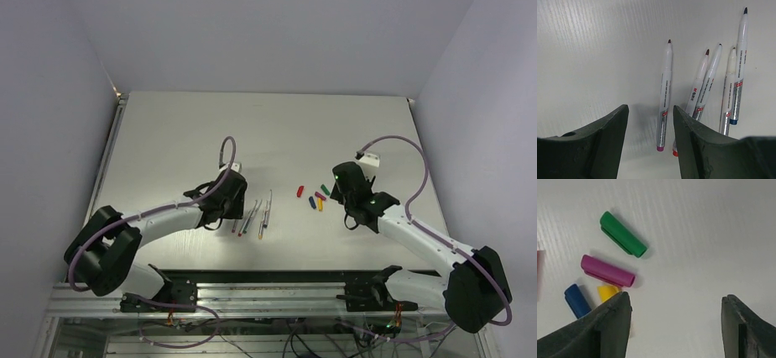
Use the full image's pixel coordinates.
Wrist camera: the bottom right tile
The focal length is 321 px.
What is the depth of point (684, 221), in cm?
24.4
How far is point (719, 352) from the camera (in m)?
0.24
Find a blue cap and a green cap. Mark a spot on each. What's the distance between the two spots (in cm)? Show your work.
Blue cap: at (577, 300), depth ≈ 24.2 cm
Green cap: at (623, 235), depth ≈ 23.9 cm
Gap across the image ≈ 6.1 cm
Depth gap = 24.2 - 23.9 = 0.3 cm
Straight-line distance = √(gap across the image² + depth gap²) = √(6.1² + 0.3²) = 6.1 cm
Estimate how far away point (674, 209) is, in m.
0.24
